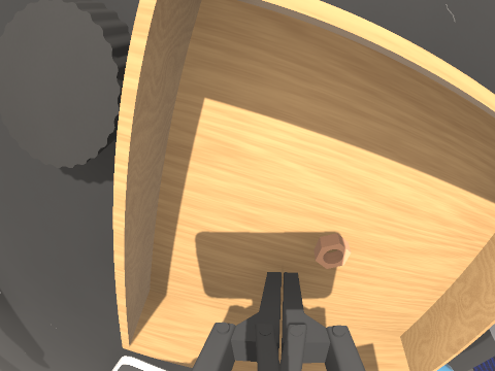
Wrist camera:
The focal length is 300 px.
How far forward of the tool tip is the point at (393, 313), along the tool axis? 8mm
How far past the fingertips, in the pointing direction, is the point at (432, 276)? 7mm
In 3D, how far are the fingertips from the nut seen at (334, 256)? 27mm
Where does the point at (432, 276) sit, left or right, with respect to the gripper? Right
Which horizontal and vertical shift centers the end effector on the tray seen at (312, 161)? Right 9mm, up 60mm
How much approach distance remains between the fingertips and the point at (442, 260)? 6mm
